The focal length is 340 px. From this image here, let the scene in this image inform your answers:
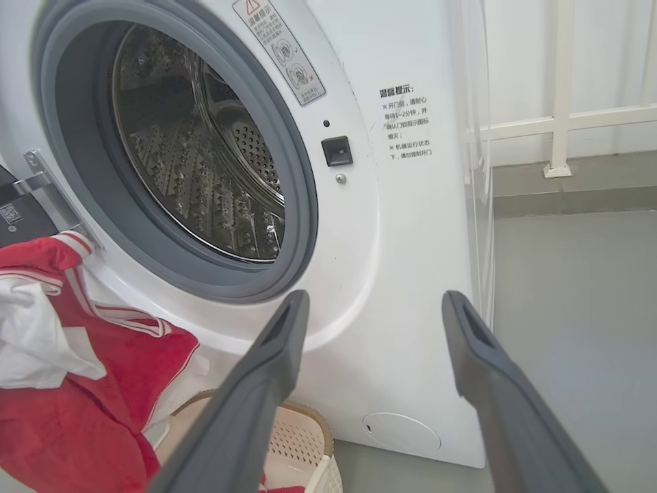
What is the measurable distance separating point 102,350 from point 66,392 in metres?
0.042

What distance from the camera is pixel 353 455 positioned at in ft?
1.662

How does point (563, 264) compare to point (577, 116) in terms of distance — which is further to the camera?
point (577, 116)

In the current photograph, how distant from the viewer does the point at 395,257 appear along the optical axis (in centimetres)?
27.1

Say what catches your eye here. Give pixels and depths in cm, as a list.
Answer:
- white railing (560, 90): 77.3 cm

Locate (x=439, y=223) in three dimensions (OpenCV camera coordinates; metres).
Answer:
(0.082, -0.017, 0.238)

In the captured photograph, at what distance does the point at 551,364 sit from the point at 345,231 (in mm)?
473

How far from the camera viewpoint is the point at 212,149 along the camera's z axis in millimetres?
704

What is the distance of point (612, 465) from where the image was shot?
372 mm

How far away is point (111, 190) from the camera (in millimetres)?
462

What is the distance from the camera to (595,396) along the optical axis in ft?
1.476

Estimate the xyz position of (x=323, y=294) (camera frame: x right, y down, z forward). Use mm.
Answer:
(-4, 52, 360)

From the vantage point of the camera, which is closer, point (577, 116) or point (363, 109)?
point (363, 109)

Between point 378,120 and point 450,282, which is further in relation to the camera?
point 450,282

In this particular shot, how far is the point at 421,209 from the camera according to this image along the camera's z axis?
0.238 m

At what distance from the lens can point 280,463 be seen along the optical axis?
52.0 centimetres

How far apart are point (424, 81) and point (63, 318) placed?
347mm

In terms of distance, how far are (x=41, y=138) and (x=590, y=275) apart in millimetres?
938
